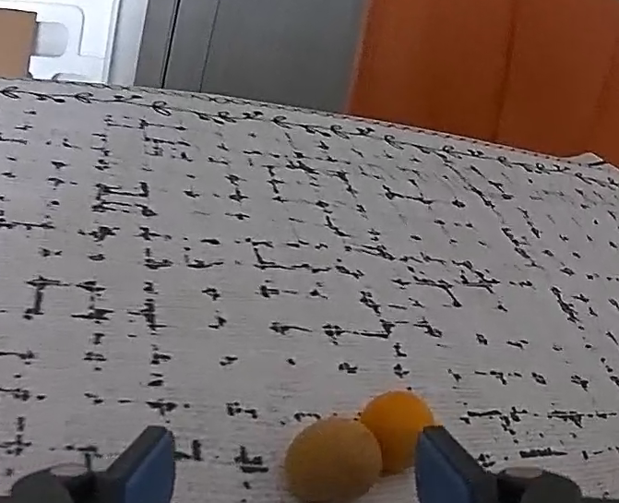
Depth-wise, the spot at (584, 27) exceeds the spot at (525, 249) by 16.5 inches.
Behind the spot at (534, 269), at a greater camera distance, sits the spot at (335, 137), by 3.5 inches.
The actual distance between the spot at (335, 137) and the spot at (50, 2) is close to 50.3 inches.
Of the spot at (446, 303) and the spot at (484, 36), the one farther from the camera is the spot at (484, 36).
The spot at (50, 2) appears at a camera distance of 56.5 inches.
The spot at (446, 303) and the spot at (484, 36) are 21.2 inches apart.
